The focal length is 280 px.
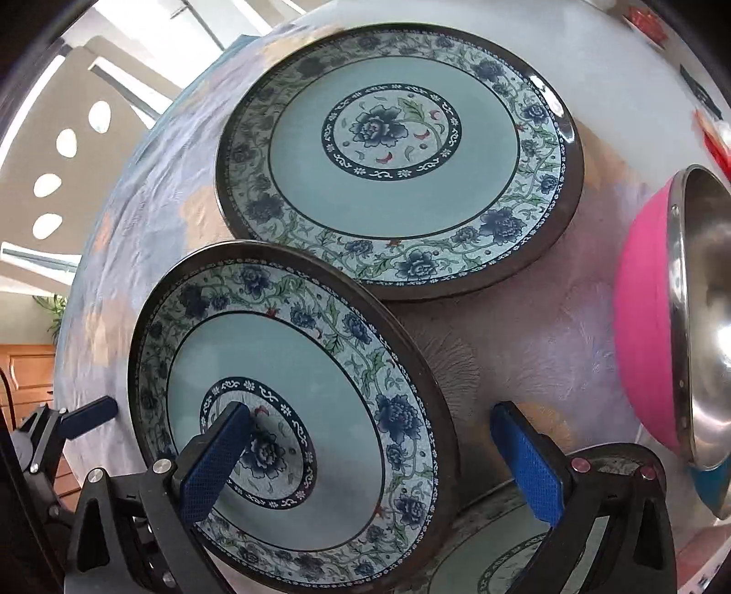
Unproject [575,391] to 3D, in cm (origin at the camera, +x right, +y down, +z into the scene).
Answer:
(10.0, 3.4, 10.5)

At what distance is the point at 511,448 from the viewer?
87 mm

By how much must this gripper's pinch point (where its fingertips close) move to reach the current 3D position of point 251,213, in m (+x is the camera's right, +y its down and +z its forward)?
(-0.061, -0.092, 0.000)

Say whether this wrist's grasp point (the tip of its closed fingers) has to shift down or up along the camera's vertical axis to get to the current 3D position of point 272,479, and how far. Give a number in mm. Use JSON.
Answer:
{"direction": "down", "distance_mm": 38}

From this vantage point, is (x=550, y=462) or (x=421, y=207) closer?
(x=550, y=462)

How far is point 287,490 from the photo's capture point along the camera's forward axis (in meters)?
0.110

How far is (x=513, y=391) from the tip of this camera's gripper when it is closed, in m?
0.067

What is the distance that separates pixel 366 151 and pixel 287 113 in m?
0.067

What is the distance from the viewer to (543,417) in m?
0.107

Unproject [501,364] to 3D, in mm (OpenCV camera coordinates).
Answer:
(59, 19, 113)

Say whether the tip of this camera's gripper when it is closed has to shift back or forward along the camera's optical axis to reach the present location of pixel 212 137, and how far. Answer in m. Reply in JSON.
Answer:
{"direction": "forward", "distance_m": 0.039}

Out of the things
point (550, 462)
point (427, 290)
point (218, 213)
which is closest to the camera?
point (550, 462)

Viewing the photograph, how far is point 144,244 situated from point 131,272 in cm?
2.6

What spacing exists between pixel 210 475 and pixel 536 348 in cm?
13.9

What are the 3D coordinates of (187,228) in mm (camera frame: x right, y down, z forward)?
(-131, -67, 166)

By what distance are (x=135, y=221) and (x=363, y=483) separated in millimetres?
268

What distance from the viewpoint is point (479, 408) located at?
11.2 cm

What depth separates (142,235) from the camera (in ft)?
0.568

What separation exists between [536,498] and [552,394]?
0.194 ft

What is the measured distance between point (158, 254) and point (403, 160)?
0.615ft

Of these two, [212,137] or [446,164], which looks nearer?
[446,164]

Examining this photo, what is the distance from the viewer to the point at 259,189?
13.4 centimetres

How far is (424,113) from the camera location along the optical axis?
0.123 m

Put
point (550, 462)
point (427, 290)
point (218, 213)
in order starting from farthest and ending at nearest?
point (218, 213) > point (427, 290) > point (550, 462)

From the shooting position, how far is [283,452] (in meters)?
0.110

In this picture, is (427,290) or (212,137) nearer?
(427,290)

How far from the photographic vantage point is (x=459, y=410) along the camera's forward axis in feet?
0.372
